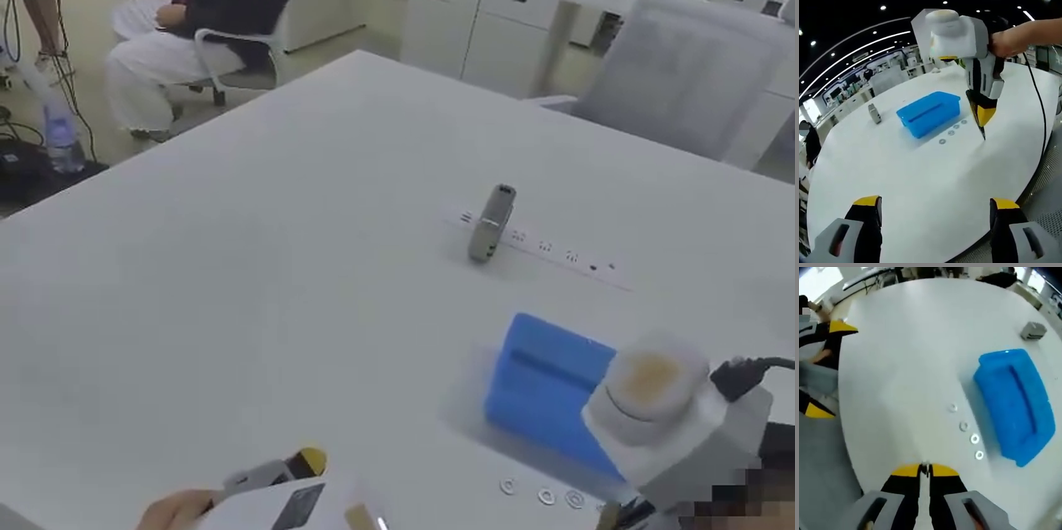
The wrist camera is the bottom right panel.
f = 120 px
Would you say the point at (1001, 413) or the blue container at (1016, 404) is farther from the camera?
The blue container at (1016, 404)
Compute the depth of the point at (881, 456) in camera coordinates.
About 159mm
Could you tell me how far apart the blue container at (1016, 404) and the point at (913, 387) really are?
About 194mm
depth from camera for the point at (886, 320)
About 242mm
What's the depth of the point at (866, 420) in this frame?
About 175mm
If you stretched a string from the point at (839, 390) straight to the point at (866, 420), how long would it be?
About 103mm
